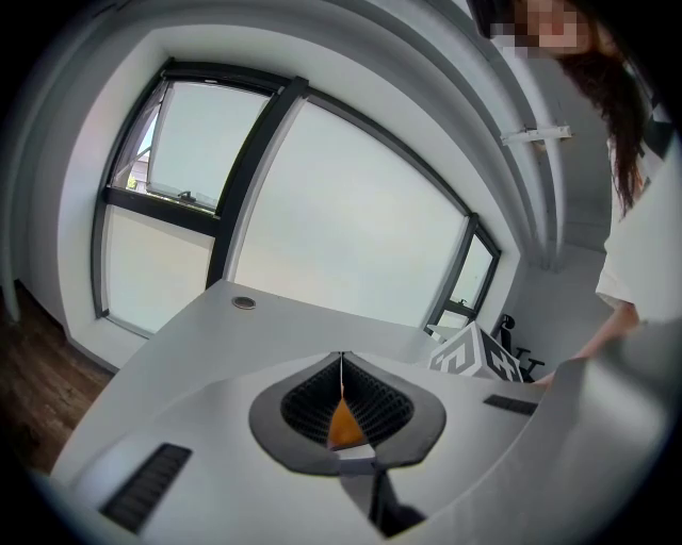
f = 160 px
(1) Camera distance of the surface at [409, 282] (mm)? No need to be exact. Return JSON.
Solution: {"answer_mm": 1189}
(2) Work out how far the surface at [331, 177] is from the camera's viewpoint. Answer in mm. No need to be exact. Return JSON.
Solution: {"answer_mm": 806}
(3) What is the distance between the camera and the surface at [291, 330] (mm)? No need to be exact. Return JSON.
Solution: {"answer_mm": 361}
